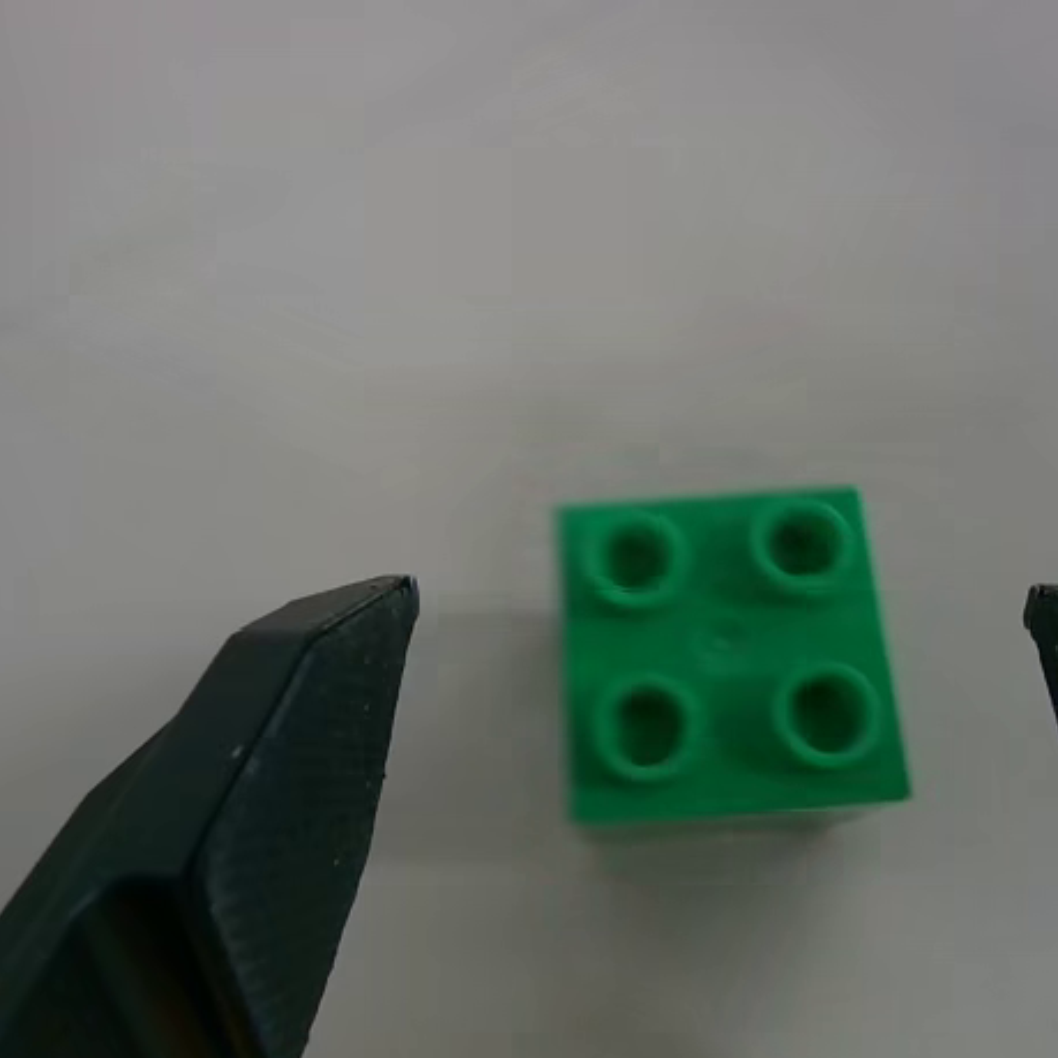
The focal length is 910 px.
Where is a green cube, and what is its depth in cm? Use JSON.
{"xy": [729, 658], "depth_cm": 9.9}
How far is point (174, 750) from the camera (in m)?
0.06
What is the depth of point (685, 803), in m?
0.09
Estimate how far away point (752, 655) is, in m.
0.10
